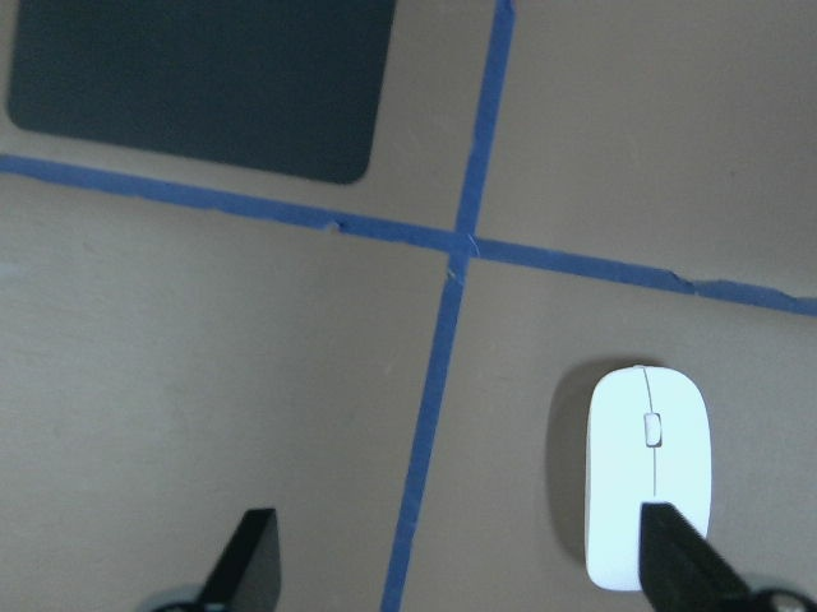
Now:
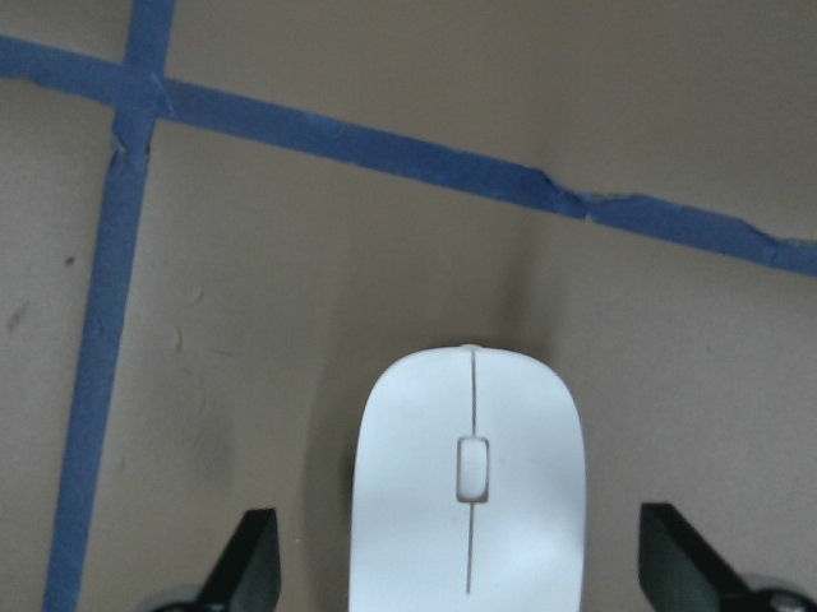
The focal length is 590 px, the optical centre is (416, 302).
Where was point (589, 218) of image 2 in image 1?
[696, 294]
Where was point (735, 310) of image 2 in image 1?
[776, 337]
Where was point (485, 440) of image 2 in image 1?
[658, 414]
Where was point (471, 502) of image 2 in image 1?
[653, 447]
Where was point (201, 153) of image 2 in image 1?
[493, 273]
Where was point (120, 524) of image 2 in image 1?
[443, 479]
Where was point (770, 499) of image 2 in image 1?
[803, 440]
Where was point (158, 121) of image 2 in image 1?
[471, 259]
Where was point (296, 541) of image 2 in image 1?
[542, 482]
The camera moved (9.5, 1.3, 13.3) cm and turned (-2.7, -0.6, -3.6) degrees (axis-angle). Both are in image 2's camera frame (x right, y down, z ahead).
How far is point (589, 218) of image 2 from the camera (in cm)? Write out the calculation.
Match in image 1: (696, 294)
Lens distortion: small
With the camera's turn undone = (696, 294) rotated by (2.7, 0.6, 3.6) degrees = (705, 284)
Disparity in x = 705 − 589 = 116 px
Pixels from centre = 705 − 416 = 289 px
Depth = (focal length × move right − pixels from centre × move ahead) / disparity = (590 × 9.5 − 289 × 13.3) / 116 = (5605 − 3843.7) / 116 = 1761.3 / 116 = 15.2 cm
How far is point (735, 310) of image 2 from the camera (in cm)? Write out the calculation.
Match in image 1: (776, 337)
Lens distortion: small
With the camera's turn undone = (776, 337) rotated by (2.7, 0.6, 3.6) degrees = (782, 332)
Disparity in x = 782 − 735 = 47 px
Pixels from centre = 782 − 416 = 366 px
Depth = (focal length × move right − pixels from centre × move ahead) / disparity = (590 × 9.5 − 366 × 13.3) / 47 = (5605 − 4867.8) / 47 = 737.2 / 47 = 15.7 cm
